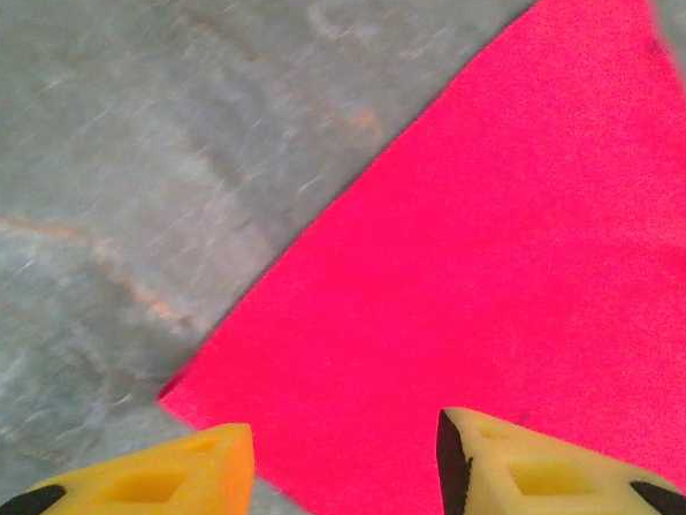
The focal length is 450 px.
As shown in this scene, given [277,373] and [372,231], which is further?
[372,231]

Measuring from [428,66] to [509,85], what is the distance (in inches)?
2.71

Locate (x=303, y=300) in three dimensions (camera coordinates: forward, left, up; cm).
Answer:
(23.0, 2.0, -2.2)

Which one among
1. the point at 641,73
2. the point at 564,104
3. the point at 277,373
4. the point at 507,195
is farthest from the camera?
the point at 641,73

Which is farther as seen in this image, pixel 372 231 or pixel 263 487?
pixel 372 231

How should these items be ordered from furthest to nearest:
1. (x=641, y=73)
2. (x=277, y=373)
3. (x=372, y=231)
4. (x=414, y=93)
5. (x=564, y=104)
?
(x=641, y=73) > (x=564, y=104) > (x=414, y=93) > (x=372, y=231) > (x=277, y=373)

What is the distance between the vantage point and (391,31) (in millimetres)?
268

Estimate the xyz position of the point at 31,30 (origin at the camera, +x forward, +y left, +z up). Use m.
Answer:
(0.183, 0.127, 0.092)

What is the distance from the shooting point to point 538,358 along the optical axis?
29.7 centimetres

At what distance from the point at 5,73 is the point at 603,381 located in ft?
1.313

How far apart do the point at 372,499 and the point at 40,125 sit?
23.7 cm

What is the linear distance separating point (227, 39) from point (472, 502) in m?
0.223

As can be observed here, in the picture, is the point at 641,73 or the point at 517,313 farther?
the point at 641,73

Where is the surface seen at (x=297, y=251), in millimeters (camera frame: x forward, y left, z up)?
(231, 23, 3)

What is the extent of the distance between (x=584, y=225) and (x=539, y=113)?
0.089 meters

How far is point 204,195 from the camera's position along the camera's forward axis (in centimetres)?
21.2

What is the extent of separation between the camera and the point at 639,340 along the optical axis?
36.2cm

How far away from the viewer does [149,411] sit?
194 millimetres

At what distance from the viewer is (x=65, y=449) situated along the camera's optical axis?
0.586 feet

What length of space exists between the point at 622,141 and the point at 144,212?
36.7 centimetres

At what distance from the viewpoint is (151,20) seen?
0.205m

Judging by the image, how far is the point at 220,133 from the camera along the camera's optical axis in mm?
217

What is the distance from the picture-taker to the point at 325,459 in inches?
8.97
